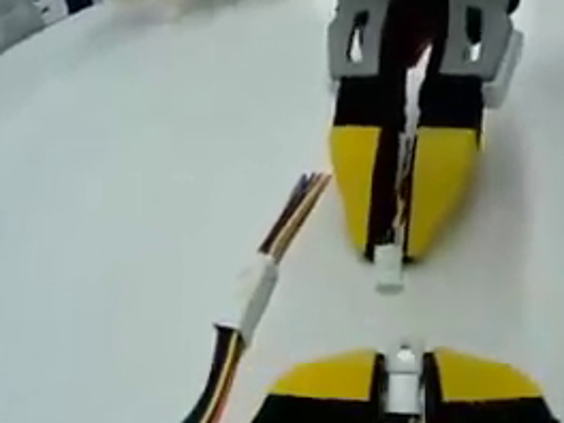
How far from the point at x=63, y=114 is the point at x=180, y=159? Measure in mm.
205 mm
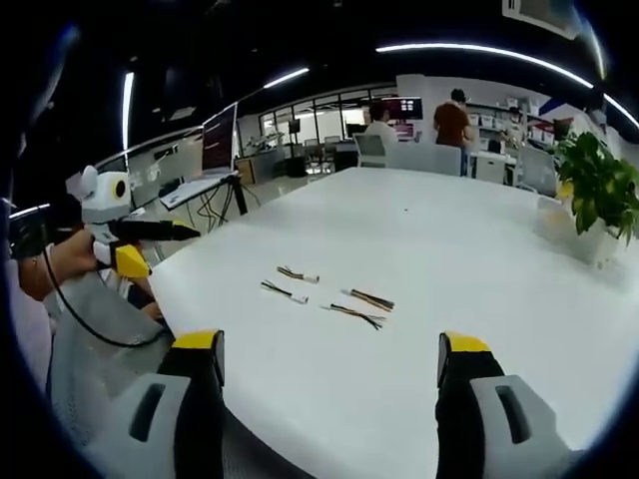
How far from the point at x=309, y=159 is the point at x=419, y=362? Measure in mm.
5820 mm
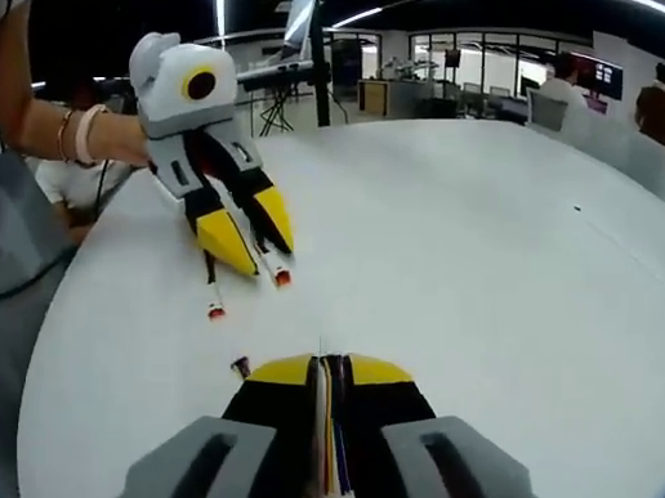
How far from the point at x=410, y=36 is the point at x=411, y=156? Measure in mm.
7124 mm
